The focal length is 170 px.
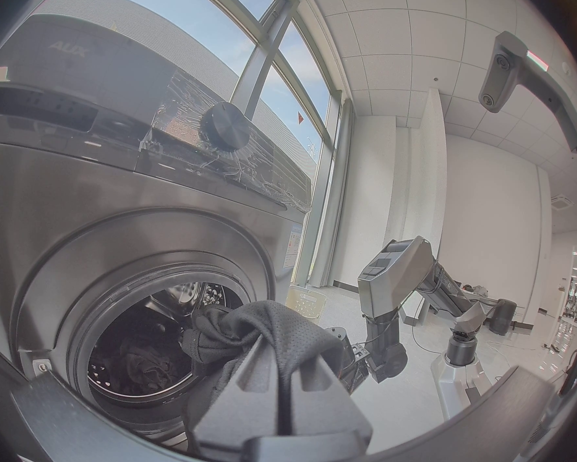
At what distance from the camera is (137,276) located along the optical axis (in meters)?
0.129

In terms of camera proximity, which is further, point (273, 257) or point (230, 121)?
point (273, 257)

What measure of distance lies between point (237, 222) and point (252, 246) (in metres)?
0.058

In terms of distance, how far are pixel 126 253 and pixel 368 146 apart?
294.4cm

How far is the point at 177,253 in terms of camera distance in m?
0.169

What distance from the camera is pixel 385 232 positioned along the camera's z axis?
2.142 meters

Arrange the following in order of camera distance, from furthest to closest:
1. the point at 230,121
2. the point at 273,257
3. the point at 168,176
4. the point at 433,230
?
the point at 433,230, the point at 273,257, the point at 230,121, the point at 168,176

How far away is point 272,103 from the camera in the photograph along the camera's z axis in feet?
3.702

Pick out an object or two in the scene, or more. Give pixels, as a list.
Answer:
- cloth (272, 327)

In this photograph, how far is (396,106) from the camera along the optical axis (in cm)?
205.1

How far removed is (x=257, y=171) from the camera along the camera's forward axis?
0.238m

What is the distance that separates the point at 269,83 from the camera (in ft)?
3.434

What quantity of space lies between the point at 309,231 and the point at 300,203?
1.725m

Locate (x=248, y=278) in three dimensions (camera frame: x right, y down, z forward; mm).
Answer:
(-72, 85, 292)

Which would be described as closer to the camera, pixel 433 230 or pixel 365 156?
pixel 433 230

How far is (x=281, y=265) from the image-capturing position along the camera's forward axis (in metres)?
0.377

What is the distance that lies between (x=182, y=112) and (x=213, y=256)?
0.581 ft

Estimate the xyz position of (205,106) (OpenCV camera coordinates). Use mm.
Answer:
(-90, -139, 150)
